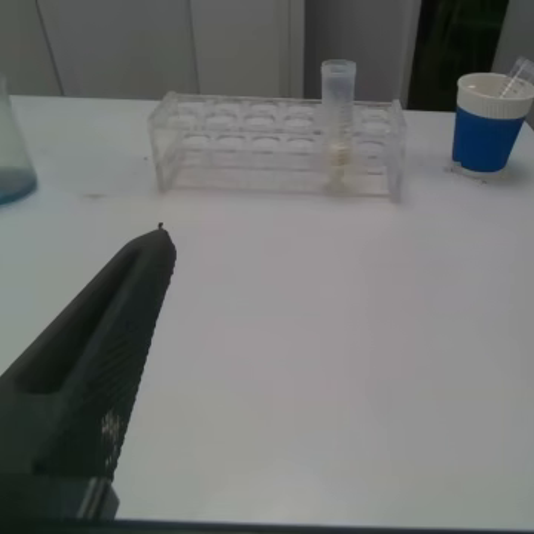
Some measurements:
the blue-and-white paper cup longest dimension (cm) ... 10.2
the blue-and-white paper cup physical width (cm) ... 6.4
